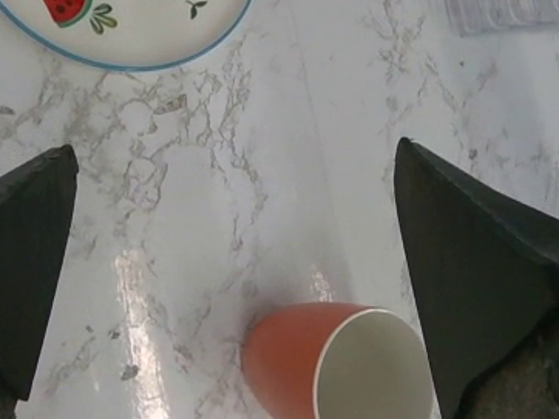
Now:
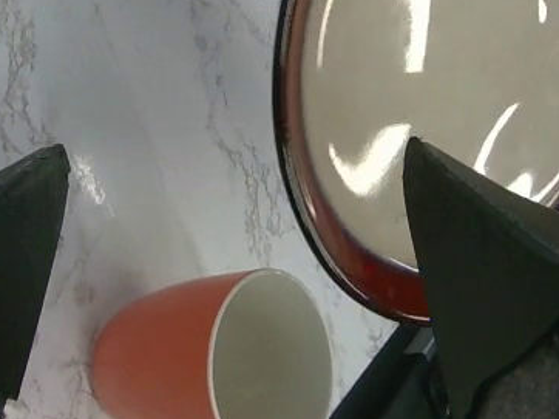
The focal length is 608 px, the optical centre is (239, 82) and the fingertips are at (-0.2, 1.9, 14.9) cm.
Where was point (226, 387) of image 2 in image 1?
[328, 398]
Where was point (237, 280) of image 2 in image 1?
[349, 314]
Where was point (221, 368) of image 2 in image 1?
[326, 382]
